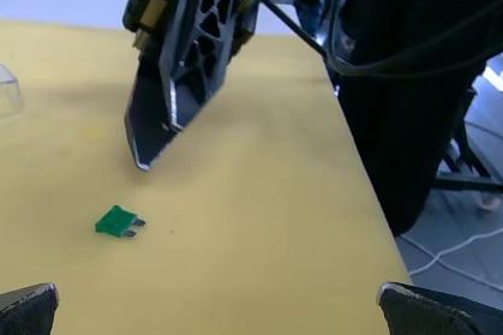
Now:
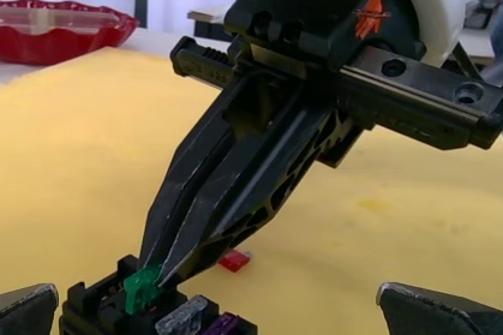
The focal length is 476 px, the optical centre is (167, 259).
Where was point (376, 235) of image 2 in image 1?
[90, 160]
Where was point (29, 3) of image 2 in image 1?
out of view
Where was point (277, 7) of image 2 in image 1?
out of view
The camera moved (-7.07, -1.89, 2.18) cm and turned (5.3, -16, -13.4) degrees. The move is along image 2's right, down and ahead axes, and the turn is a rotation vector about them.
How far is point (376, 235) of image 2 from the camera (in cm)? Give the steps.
Same point in image 1: (90, 160)
Lens distortion: small
With the camera's turn undone = (90, 160) rotated by (-5.3, 16, 13.4) degrees = (243, 206)
Parallax in x = 243 - 376 = -133 px
Pixels from centre = 243 - 167 = 76 px
Depth = (focal length * move right - pixels from centre * move ahead) / parallax = (476 * (-7.07) - 76 * 2.18) / (-133) = (-3365.32 - 165.68) / (-133) = -3531 / (-133) = 26.5 cm
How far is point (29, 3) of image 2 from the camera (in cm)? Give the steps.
Same point in image 1: out of view, so can't triangulate
Depth ≈ 67.6 cm
